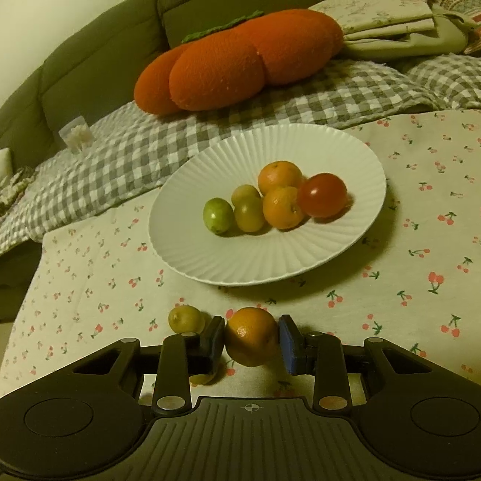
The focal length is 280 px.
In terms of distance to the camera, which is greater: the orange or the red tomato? the red tomato
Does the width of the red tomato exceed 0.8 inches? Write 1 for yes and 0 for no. 1
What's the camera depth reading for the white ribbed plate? approx. 7.8 inches
